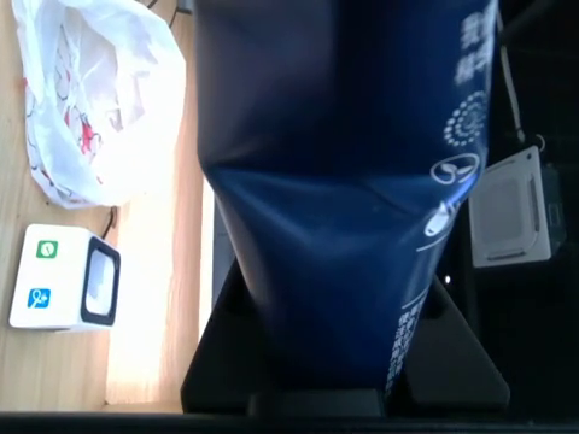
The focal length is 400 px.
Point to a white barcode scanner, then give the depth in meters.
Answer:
(65, 281), 0.345 meters

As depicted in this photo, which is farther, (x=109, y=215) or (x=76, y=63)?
(x=109, y=215)

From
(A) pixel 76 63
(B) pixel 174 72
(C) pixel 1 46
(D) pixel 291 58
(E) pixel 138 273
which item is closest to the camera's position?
(D) pixel 291 58

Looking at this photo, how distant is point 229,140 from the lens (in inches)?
2.07

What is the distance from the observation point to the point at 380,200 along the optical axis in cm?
5.2

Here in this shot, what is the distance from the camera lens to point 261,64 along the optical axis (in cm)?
4.7

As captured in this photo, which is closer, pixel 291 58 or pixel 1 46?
pixel 291 58

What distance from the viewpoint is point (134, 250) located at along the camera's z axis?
72.6cm

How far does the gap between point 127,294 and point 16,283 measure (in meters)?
0.362

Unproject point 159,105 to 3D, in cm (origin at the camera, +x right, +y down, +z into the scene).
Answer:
(-19.6, -16.9, 59.9)

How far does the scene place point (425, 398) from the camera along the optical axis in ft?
0.214

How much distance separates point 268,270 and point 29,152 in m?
0.393

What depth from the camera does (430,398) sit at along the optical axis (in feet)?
0.214

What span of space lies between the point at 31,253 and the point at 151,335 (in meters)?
0.398

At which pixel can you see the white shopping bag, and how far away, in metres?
(88, 97), 0.549 metres

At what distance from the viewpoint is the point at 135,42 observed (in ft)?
1.877

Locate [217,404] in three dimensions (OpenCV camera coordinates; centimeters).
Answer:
(-1.2, 3.1, 6.6)

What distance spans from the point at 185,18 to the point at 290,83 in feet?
3.005

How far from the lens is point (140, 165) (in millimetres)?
569
